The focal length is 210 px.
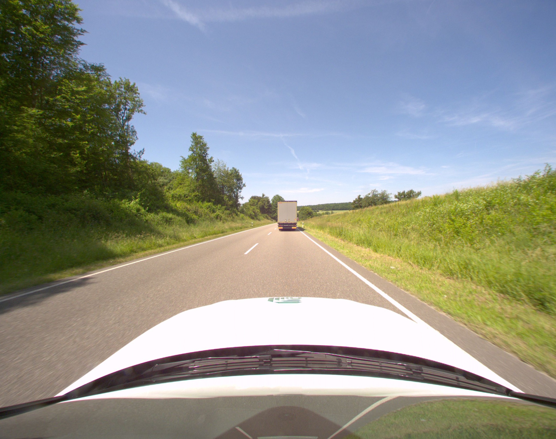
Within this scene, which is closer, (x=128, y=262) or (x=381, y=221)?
(x=128, y=262)

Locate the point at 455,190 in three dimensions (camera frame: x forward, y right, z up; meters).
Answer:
(14.72, 12.26, 1.98)

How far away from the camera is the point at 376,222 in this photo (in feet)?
57.5

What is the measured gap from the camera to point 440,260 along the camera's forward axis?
5919 mm

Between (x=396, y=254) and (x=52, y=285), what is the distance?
34.3 feet

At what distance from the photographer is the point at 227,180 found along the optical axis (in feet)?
206

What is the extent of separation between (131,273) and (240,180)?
66.2 meters

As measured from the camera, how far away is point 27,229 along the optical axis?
9.67m

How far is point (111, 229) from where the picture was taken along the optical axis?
44.3 ft

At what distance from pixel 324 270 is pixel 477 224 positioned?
294 inches

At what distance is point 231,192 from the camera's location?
64.6 meters

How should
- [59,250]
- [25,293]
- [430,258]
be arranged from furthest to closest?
[59,250] → [430,258] → [25,293]

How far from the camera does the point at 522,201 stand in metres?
7.51

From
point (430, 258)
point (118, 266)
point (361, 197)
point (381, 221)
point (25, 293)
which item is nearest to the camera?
point (25, 293)

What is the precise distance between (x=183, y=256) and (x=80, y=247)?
3.66 m

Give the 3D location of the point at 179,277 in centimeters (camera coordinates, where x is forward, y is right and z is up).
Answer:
(561, -276, -158)

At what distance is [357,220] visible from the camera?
24516mm

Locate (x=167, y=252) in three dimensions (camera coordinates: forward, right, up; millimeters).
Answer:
(9849, -5405, -1597)

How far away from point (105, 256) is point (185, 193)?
34707mm

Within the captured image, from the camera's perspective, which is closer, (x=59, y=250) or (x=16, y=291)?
(x=16, y=291)

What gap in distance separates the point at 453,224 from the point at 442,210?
5.16 ft

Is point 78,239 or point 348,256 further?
point 78,239

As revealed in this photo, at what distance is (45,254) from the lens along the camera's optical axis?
793cm
